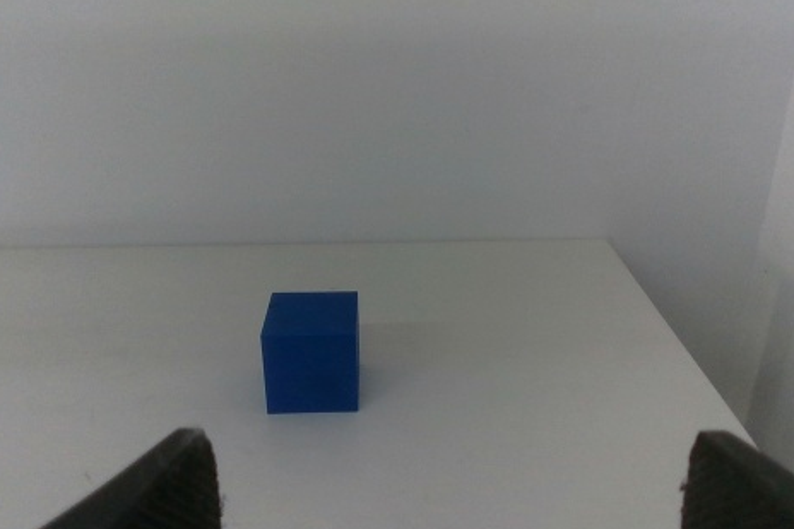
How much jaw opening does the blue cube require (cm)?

The real-world width of the blue cube is close to 5.0 centimetres.

